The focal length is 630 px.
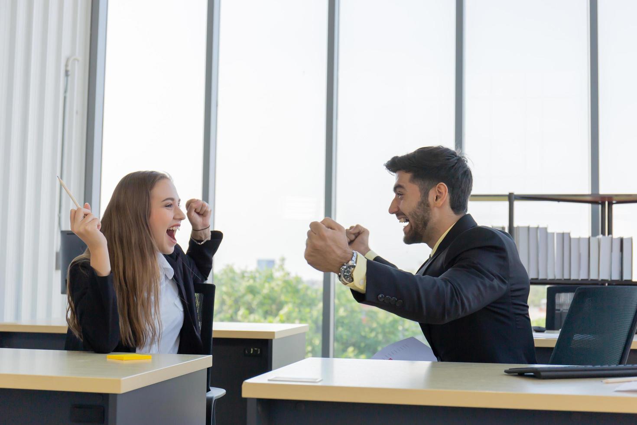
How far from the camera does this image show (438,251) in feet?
6.13

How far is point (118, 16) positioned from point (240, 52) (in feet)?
3.44

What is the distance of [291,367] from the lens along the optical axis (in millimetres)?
1341

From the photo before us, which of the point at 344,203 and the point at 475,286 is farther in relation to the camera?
the point at 344,203

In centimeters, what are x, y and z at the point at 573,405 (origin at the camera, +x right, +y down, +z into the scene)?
(42, 32, 104)

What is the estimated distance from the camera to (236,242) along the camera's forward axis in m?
4.52

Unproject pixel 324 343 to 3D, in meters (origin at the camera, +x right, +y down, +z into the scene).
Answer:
(0.04, 0.91, 4.37)

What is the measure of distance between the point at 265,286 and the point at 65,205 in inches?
59.6

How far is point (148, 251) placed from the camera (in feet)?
6.94

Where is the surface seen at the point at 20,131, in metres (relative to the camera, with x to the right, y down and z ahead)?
(-1.90, -0.51, 4.03)

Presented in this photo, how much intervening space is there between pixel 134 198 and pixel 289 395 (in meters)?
1.29

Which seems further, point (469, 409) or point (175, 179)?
point (175, 179)

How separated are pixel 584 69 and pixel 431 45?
1035mm

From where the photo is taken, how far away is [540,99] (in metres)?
4.29

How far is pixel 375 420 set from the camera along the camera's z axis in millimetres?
1129

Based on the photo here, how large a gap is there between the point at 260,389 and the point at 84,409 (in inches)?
17.6

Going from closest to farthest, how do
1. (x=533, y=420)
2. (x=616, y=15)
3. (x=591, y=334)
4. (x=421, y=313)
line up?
(x=533, y=420), (x=421, y=313), (x=591, y=334), (x=616, y=15)

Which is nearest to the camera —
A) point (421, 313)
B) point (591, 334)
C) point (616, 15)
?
point (421, 313)

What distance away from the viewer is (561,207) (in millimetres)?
4148

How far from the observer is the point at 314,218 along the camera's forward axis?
451 cm

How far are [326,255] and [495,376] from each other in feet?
1.45

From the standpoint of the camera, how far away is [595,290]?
177 centimetres

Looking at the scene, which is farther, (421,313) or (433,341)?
(433,341)
